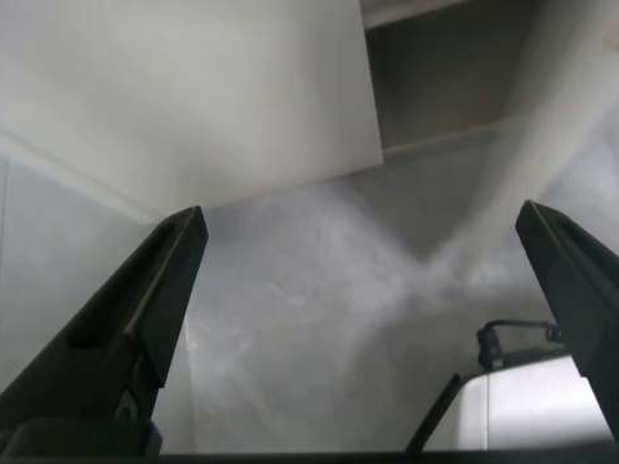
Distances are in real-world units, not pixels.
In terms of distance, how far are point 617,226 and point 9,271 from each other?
832 mm

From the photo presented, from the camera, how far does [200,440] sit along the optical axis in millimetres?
700

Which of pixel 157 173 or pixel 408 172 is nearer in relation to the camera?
pixel 157 173

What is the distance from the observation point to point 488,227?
0.70 meters

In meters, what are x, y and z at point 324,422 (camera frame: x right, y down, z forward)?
(0.023, 0.305, 0.669)

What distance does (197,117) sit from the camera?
445 millimetres

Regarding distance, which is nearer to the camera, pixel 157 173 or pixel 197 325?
pixel 157 173

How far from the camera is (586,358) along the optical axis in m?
0.09

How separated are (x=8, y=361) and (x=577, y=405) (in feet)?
1.89

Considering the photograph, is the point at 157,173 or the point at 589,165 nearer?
the point at 157,173

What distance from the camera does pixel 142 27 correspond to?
330mm

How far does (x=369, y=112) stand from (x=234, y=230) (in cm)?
37.5

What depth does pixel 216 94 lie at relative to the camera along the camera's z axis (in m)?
0.42

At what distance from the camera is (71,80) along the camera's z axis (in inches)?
14.41

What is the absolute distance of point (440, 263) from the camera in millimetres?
697

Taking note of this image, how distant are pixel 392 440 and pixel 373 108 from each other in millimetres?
496

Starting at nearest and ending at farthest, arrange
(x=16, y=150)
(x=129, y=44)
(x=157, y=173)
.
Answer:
(x=129, y=44) → (x=16, y=150) → (x=157, y=173)

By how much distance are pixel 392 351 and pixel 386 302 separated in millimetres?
80

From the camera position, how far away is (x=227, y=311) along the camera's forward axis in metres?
0.75

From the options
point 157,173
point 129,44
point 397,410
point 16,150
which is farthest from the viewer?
point 397,410

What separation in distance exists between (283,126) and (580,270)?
424 millimetres

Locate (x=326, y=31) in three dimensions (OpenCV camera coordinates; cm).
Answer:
(1.5, -17.5, 36.9)

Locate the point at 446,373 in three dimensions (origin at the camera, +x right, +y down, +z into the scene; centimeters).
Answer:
(21.7, 22.5, 65.6)
